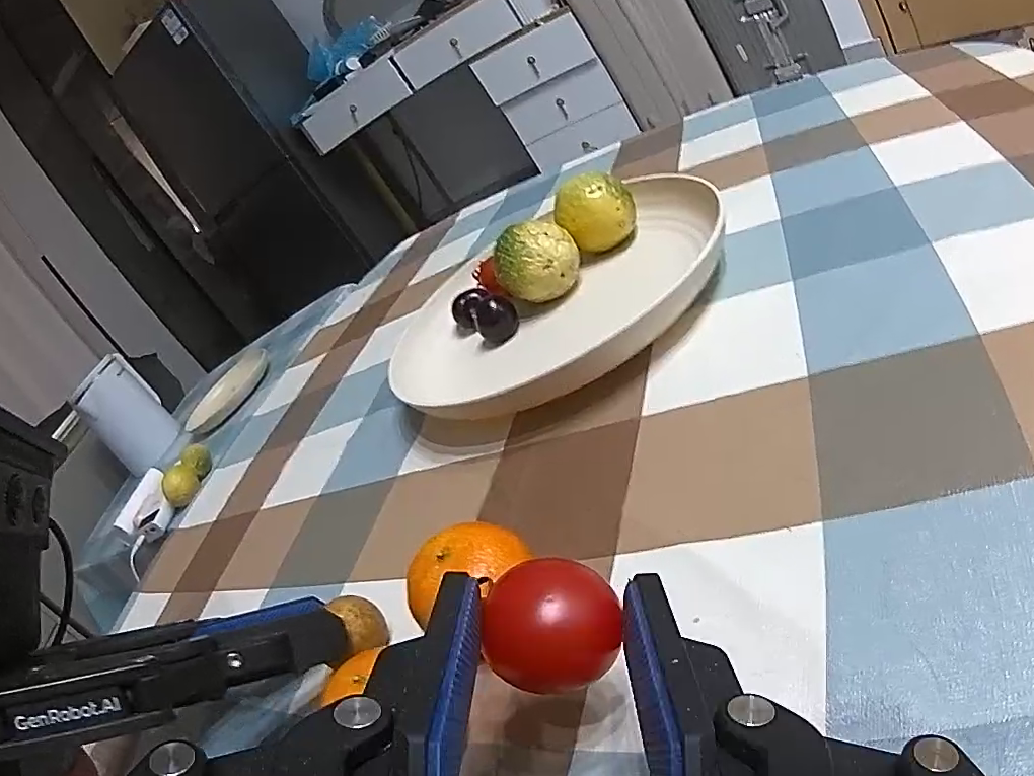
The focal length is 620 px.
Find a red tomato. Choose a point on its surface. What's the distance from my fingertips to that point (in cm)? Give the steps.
Where the fingertips would meet: pixel (554, 615), depth ≈ 12.9 cm
Red tomato: pixel (550, 622), depth ≈ 11.6 cm
Ahead = object depth − fingertip depth = 11.6 − 12.9 = -1.3 cm
Right of the fingertips ≈ -0.1 cm
Down from the fingertips ≈ -0.2 cm
Distance = √(ahead² + right² + down²) = √((-1.3)² + (-0.1)² + (-0.2)²) = 1.3 cm
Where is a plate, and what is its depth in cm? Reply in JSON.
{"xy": [235, 384], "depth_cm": 97.7}
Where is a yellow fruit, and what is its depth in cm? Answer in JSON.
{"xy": [365, 622], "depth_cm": 20.8}
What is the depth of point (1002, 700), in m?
0.100
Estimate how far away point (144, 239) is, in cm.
229.7
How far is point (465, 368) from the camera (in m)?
0.338
